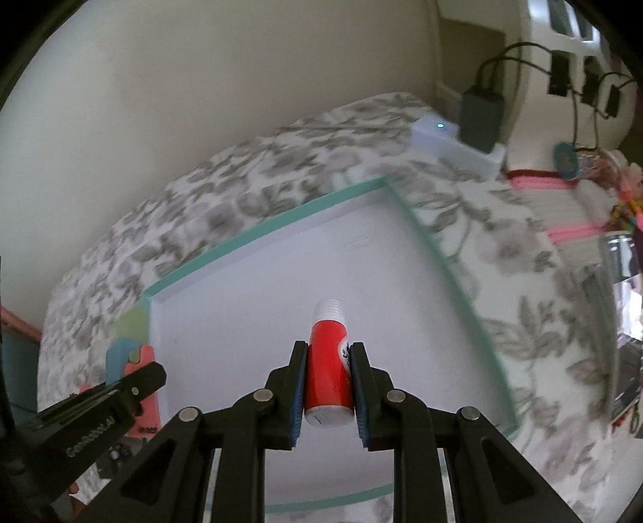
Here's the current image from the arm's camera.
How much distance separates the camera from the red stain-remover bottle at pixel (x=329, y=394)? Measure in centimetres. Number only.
8.7
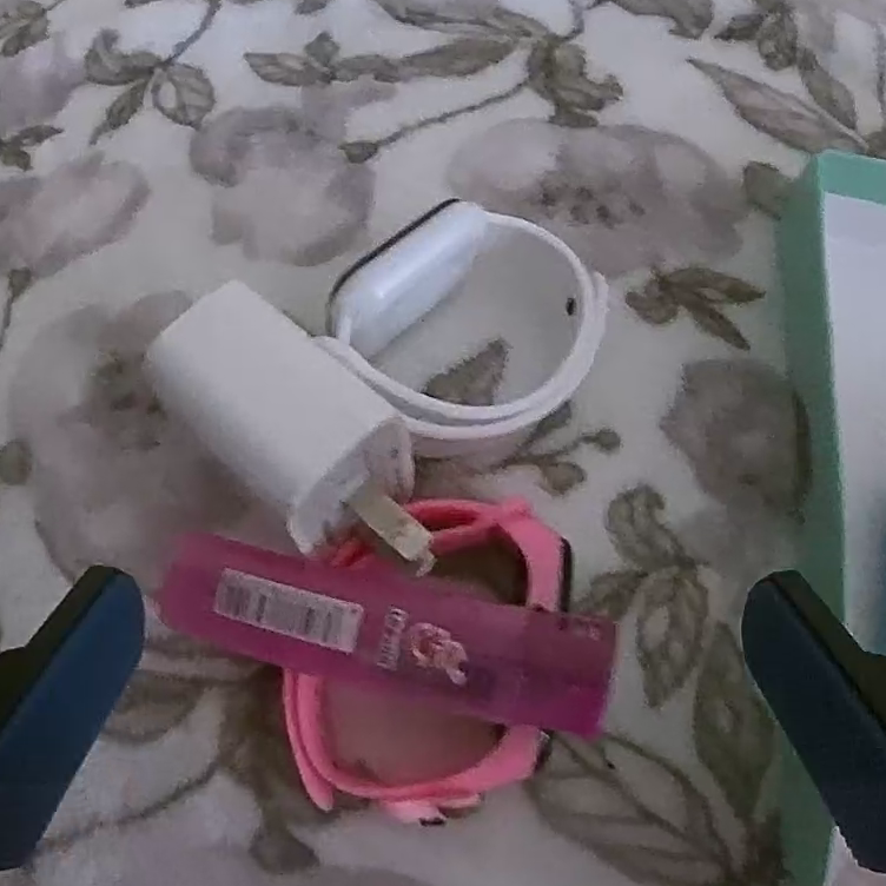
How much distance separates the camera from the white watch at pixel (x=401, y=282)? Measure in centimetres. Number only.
13.9
